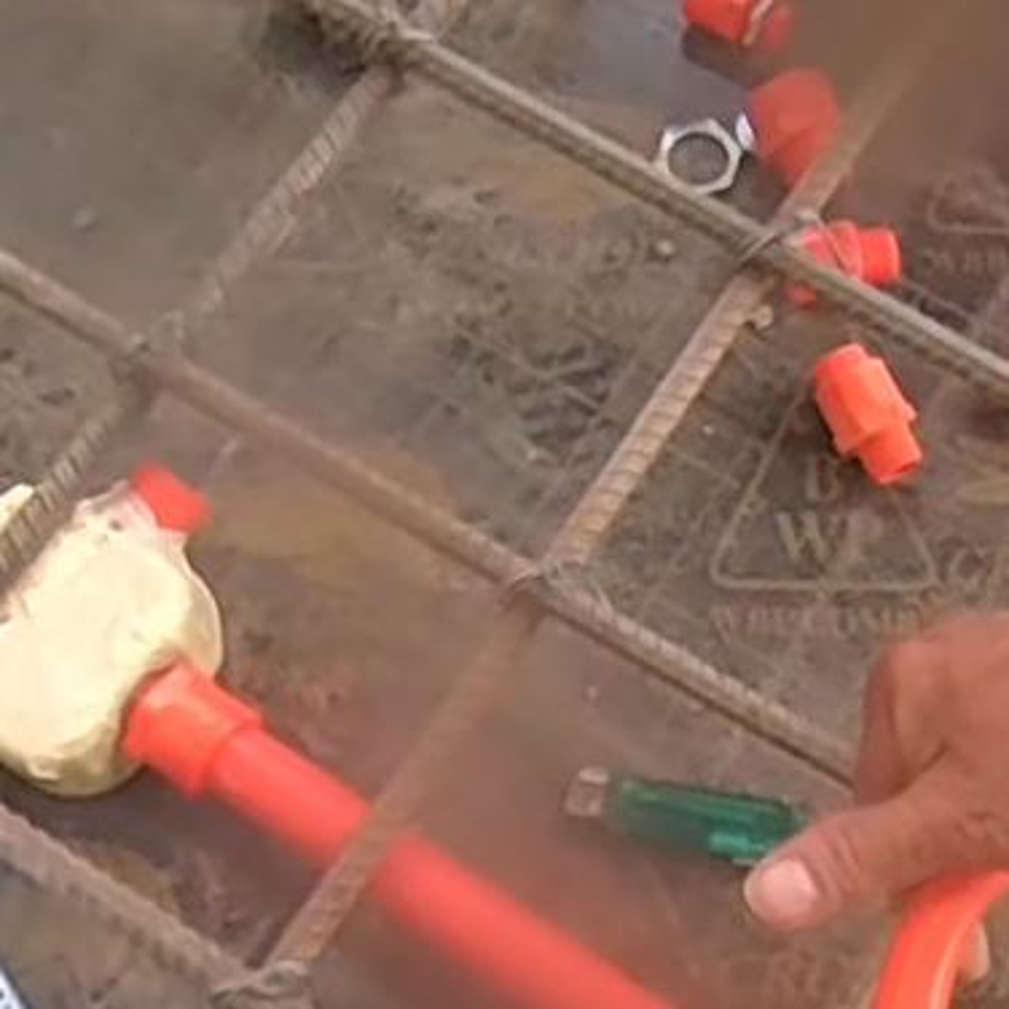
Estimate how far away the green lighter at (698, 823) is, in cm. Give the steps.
Edges: (566, 791), (792, 835)
Actual size ≈ 7.9 cm
Apparent size = √((792 − 566)² + (835 − 791)²) = 230 px
Focal length ≈ 1620 px
Distance = focal length × actual size ÷ apparent size = 1620 × 7.9 ÷ 230 = 55.6 cm
